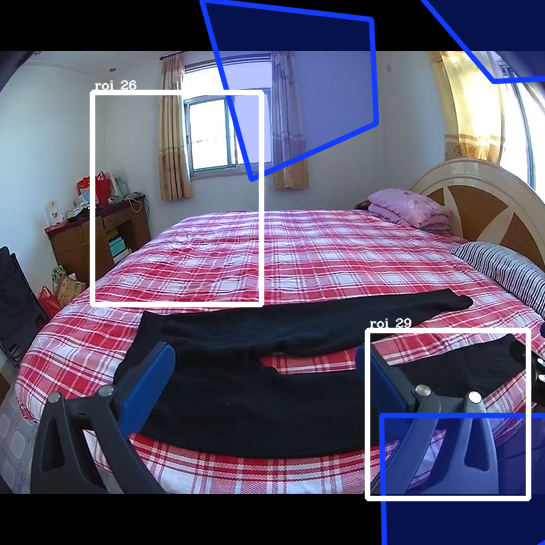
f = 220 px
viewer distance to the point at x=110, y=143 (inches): 71.9
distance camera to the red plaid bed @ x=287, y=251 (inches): 31.3
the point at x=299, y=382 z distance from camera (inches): 11.6
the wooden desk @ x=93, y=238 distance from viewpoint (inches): 53.9
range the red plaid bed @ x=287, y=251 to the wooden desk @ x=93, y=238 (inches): 66.4
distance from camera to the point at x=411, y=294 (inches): 20.0
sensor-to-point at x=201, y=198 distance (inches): 88.6
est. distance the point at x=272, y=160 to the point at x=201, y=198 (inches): 34.5
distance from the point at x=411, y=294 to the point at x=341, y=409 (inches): 16.0
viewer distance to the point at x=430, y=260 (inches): 27.6
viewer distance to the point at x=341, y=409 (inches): 9.9
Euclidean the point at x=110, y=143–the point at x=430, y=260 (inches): 130.6
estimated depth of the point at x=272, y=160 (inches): 80.4
